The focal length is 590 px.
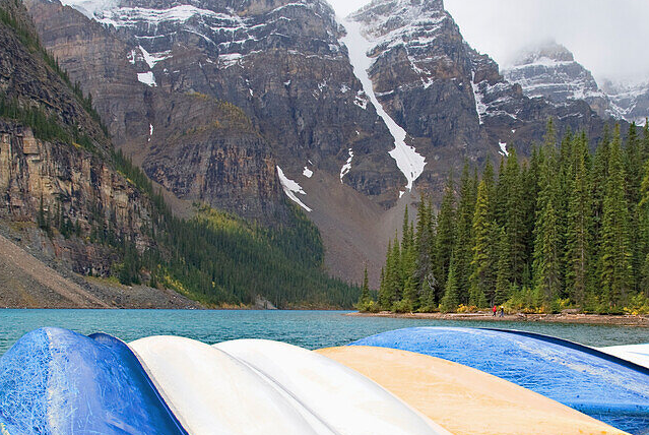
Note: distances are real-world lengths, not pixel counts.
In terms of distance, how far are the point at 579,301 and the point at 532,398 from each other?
49938 millimetres

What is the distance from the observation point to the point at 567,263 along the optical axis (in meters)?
50.5

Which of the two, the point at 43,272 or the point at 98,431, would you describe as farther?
the point at 43,272

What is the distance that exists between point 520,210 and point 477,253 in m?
6.77

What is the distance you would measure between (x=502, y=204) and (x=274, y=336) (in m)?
35.7

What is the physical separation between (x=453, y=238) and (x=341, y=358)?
5954 centimetres

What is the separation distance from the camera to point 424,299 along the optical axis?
61.9m

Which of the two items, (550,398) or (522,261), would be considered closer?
(550,398)

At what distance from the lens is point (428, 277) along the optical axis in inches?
2458

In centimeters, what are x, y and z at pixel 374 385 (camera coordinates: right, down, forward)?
(30, 101, 346)

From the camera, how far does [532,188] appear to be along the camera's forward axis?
6010 cm

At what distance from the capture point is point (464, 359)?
438 cm

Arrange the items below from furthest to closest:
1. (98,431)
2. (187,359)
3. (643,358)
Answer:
(643,358)
(187,359)
(98,431)

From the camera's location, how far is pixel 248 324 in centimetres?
5028

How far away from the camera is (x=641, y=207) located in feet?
171

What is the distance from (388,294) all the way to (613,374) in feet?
223

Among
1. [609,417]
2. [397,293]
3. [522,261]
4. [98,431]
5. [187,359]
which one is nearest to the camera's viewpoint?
[98,431]

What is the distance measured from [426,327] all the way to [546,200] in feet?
168

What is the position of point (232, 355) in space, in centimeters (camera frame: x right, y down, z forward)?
(-61, 93, 402)

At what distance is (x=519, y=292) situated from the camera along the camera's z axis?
52369 millimetres

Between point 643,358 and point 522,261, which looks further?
point 522,261

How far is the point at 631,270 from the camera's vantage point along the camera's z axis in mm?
45771

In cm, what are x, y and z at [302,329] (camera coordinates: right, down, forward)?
(-146, 786, 4119)
